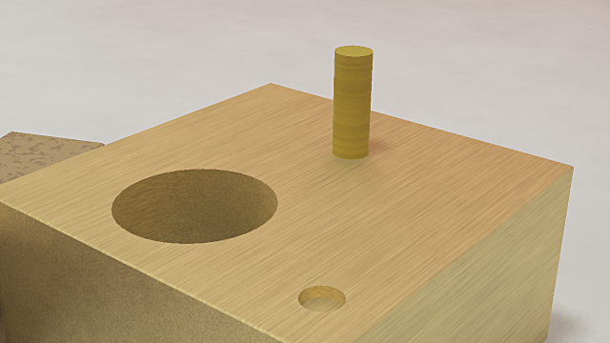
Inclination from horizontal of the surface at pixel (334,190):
0 deg
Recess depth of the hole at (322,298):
3 mm
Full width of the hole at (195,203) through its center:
48 mm
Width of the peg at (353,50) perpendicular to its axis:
12 mm
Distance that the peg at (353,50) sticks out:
35 mm
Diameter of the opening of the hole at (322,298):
11 mm
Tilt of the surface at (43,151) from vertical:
90 deg
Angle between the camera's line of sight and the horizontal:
25 deg
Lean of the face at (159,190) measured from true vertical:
0 deg
